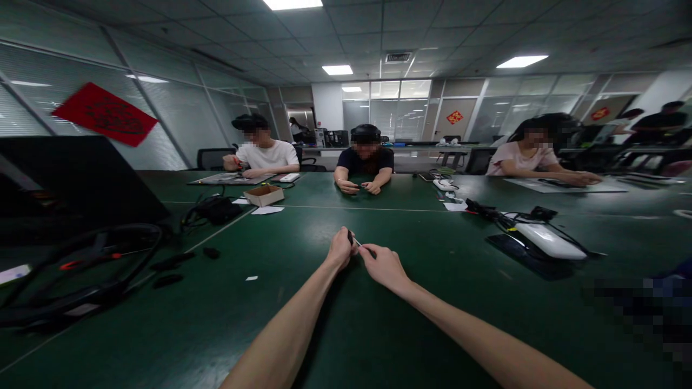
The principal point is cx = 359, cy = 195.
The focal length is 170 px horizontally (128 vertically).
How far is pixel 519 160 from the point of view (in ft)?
4.202

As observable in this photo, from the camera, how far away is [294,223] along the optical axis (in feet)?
2.029

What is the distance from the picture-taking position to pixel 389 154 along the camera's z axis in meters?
1.178

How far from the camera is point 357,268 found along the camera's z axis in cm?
39.9

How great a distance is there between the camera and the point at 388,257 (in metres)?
0.333

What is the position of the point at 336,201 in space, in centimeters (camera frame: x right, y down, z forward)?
(-10.6, 3.7, 78.9)

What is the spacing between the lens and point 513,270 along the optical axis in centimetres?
38.7

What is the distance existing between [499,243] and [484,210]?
0.667 ft

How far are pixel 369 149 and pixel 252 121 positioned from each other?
2.742ft

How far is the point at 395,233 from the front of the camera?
1.743 ft

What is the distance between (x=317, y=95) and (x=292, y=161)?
5.038m

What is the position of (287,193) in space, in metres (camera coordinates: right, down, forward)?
(-0.372, -0.011, 0.869)

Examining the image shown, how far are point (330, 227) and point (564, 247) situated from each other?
2.130 feet

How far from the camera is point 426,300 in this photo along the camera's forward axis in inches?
10.05

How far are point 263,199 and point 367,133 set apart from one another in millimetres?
725

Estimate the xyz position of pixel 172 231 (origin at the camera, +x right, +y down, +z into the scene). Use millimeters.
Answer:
(-575, 149, 516)

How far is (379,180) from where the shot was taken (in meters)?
0.917

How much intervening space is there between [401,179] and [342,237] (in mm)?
798

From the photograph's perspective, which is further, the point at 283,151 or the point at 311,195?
the point at 283,151
